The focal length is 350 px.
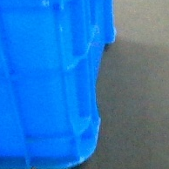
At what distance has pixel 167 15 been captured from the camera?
662mm

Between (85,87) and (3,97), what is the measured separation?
0.063 meters

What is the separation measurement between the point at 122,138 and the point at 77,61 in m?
0.099

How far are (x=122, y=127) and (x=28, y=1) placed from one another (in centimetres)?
16.2

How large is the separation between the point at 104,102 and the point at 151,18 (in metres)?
0.318

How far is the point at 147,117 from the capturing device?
13.74 inches

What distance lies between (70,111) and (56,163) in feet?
0.158

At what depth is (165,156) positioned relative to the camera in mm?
297

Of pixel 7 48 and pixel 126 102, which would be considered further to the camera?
pixel 126 102

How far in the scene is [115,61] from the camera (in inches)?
18.79

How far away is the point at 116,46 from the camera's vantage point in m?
0.527

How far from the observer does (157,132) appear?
12.86 inches

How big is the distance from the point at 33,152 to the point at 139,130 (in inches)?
4.10

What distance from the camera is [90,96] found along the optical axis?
299mm

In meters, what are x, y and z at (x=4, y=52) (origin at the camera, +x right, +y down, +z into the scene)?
(-0.051, -0.020, 0.242)

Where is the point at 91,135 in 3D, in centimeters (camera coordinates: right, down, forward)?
(0.6, 4.4, 30.1)

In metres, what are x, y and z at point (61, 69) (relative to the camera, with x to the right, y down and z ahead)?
(-0.015, -0.010, 0.249)

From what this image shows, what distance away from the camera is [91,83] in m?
0.305

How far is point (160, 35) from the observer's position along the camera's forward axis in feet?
1.851
